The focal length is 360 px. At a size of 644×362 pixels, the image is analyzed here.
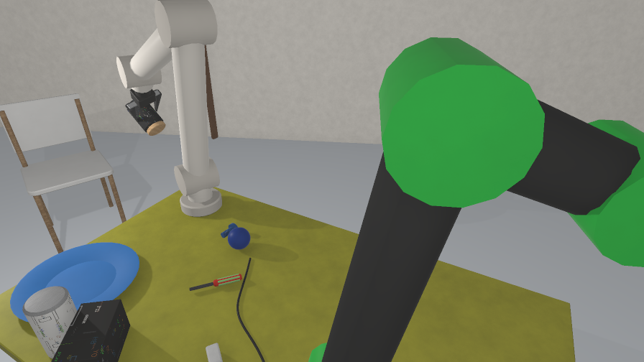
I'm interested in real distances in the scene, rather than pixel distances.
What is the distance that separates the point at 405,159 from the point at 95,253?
906 mm

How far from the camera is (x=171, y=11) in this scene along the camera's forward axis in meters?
0.71

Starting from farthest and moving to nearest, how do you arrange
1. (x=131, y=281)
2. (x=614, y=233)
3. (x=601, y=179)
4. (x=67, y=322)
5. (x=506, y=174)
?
1. (x=131, y=281)
2. (x=67, y=322)
3. (x=614, y=233)
4. (x=601, y=179)
5. (x=506, y=174)

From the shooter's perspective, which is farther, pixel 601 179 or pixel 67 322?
pixel 67 322

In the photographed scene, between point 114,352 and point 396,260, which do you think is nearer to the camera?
point 396,260

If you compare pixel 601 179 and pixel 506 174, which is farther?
pixel 601 179

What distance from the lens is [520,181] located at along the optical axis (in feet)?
0.95

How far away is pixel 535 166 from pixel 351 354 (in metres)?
0.27

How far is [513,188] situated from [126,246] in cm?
89.6

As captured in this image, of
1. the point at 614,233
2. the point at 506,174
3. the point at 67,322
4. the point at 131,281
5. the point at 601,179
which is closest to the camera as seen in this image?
the point at 506,174

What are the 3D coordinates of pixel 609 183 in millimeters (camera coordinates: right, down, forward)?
(237, 2, 298)

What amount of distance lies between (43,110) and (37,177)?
1.369ft

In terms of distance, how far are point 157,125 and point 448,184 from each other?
1278 mm

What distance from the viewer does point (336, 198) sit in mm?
2858

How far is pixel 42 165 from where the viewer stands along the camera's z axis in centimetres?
227.3

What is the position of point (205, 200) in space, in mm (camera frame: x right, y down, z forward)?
(-338, 56, 1053)

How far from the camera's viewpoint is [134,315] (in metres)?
0.74

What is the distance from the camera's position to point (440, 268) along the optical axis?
880mm

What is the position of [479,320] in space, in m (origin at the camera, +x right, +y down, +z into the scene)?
(0.325, 0.289, 0.747)

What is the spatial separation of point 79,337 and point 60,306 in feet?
0.20

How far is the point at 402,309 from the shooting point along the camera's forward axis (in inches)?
13.83

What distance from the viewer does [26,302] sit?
0.61 m

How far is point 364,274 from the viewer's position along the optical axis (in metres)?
0.35
